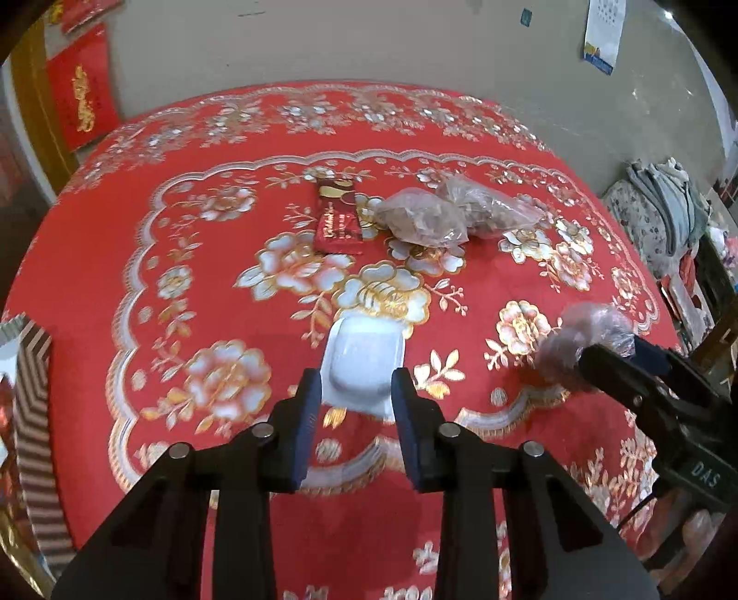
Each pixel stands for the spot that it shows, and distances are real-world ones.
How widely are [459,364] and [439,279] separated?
6.3 centimetres

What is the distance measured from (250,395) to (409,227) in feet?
0.454

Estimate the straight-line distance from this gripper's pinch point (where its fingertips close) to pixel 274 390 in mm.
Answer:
45

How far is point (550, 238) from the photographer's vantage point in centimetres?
23.8

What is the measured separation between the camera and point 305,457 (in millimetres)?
81

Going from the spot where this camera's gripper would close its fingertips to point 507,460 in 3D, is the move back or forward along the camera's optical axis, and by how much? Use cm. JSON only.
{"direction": "back", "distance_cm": 6.5}

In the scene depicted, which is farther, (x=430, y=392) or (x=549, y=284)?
(x=549, y=284)

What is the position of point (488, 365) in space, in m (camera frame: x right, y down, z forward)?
(0.084, 0.039, 0.162)

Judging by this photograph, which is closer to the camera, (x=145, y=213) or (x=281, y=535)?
(x=281, y=535)

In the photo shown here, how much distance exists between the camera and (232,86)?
38.9 centimetres

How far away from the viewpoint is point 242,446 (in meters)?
0.070

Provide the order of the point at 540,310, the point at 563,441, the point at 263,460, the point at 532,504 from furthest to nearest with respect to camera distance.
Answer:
the point at 540,310, the point at 563,441, the point at 263,460, the point at 532,504

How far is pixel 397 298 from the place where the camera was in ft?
0.591

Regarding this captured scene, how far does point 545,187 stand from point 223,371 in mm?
413

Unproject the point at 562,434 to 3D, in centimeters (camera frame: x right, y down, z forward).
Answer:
(13.9, 8.8, 13.9)

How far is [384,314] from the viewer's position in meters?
0.173

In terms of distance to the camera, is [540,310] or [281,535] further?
[540,310]

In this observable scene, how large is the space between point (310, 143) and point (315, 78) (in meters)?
0.303

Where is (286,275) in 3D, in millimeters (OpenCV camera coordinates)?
(-45, -18, 180)

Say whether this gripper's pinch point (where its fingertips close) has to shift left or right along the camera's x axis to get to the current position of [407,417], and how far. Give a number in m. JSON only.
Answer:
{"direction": "right", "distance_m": 0.018}

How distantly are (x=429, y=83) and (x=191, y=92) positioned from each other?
19.27 inches

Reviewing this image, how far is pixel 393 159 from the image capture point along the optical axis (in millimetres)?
270

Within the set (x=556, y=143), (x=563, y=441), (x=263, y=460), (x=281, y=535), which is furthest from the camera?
(x=556, y=143)

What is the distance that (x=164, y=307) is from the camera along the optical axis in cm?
15.8

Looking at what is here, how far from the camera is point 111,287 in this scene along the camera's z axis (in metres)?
0.160

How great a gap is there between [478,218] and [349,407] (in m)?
0.156

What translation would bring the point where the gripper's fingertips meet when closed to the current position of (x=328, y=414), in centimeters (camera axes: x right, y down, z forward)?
(-1.4, 2.3, 0.9)
